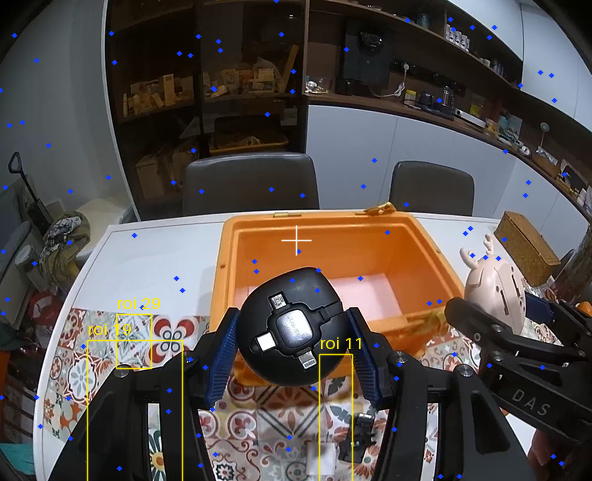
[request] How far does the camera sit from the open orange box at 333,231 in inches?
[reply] 13.3
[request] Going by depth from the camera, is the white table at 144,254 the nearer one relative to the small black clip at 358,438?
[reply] No
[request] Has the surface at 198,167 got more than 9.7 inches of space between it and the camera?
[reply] Yes
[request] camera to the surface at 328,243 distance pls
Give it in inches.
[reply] 13.8
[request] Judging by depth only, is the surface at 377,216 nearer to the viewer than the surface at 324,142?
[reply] Yes
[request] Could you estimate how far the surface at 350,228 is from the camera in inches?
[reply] 13.2
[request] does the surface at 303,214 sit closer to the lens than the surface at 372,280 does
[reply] Yes
